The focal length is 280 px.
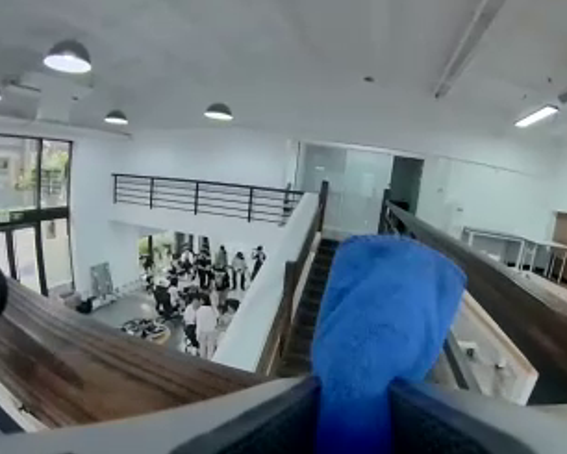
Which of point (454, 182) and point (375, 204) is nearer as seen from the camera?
point (454, 182)

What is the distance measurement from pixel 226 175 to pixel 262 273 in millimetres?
4161

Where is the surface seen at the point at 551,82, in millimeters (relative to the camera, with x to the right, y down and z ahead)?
(3987, -2393, 2829)

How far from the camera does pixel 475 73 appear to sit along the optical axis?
366.9 cm

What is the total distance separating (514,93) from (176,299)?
888.6cm

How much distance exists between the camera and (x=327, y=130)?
605.0 cm

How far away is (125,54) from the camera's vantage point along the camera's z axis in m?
5.303

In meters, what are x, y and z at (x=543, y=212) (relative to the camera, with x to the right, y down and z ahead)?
(5.508, -0.397, 4.369)

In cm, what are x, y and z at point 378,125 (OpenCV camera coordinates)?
(198.9, -224.7, 563.8)

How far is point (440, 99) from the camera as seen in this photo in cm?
501.1

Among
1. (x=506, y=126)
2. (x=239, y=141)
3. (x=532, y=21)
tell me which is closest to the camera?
(x=532, y=21)

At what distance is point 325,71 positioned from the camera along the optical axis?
222.17 inches

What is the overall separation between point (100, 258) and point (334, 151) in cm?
758.3

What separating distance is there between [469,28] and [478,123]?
9.657 ft

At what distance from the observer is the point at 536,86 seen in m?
3.153

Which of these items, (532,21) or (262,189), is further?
(262,189)

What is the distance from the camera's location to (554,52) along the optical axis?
2221 mm

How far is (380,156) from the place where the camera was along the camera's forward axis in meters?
7.383

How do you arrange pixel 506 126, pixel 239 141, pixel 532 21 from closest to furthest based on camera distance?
pixel 532 21
pixel 506 126
pixel 239 141

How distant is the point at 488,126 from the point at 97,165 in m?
10.035

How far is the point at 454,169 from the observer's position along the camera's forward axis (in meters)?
5.111

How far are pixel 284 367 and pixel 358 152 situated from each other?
19.335 feet

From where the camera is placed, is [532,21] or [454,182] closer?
[532,21]
